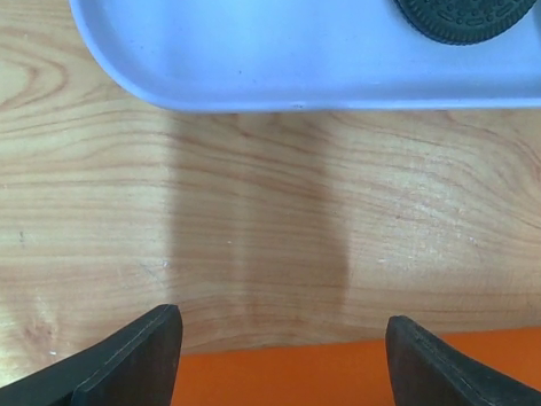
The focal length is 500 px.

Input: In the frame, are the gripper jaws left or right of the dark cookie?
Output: Left.
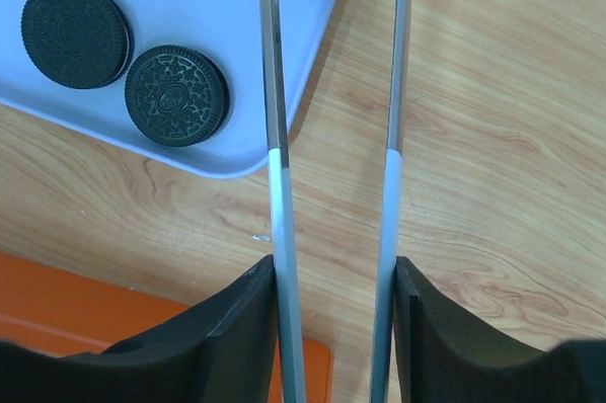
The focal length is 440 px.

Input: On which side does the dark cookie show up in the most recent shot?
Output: Left.
